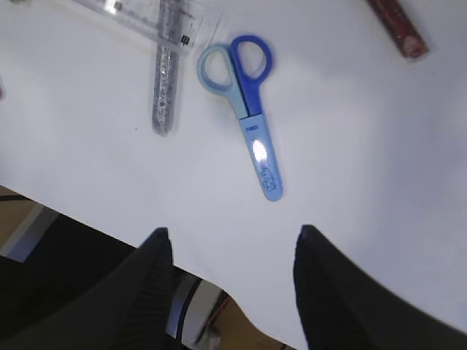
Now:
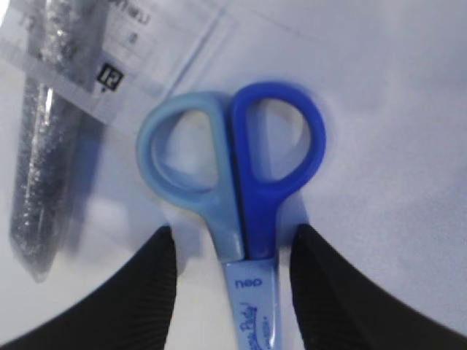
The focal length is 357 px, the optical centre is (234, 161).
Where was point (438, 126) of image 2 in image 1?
[318, 41]
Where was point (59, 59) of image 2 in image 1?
[168, 37]
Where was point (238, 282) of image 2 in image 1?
[247, 128]
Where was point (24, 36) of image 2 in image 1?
[157, 31]
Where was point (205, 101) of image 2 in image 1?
[220, 46]
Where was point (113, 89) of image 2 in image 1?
[186, 44]
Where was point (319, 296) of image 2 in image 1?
on the gripper
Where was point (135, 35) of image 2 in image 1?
[191, 23]
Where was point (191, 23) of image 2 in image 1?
[212, 18]
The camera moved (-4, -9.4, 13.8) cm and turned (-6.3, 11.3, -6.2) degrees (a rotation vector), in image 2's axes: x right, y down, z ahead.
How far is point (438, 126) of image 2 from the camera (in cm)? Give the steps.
Match in image 1: (318, 41)
Lens distortion: small
Corrected for the turn = (318, 41) rotated by (6.3, -11.3, 6.2) degrees = (263, 6)
Parallax in x = 263 − 438 = -175 px
Pixels from centre = 263 − 234 = 29 px
Depth = (focal length × move right − pixels from centre × move ahead) / parallax = (357 × (-4) − 29 × 13.8) / (-175) = (-1428 − 400.2) / (-175) = -1828.2 / (-175) = 10.4 cm
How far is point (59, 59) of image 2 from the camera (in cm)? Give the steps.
Match in image 1: (168, 37)
Lens distortion: small
Corrected for the turn = (168, 37) rotated by (6.3, -11.3, 6.2) degrees = (104, -29)
Parallax in y = -29 − 59 = -88 px
Pixels from centre = -29 − 161 = -190 px
Depth = (focal length × move down − pixels from centre × move ahead) / parallax = (357 × (-9.4) − (-190) × 13.8) / (-88) = (-3355.8 − (-2622)) / (-88) = -733.8 / (-88) = 8.3 cm
